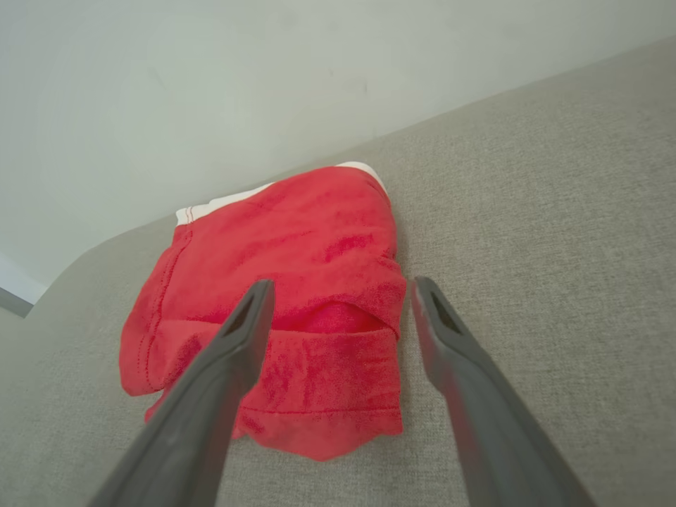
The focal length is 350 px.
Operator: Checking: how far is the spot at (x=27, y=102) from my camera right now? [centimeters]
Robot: Somewhere near 58.5 centimeters.
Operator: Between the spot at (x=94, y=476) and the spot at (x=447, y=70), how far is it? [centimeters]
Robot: It's about 52.4 centimeters.
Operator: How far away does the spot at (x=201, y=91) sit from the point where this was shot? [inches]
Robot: I'd estimate 20.2 inches.
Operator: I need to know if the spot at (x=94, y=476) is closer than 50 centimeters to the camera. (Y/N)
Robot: Y
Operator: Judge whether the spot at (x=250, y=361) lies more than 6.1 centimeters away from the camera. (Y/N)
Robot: Y
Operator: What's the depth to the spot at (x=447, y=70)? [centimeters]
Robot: That's 42.6 centimeters.
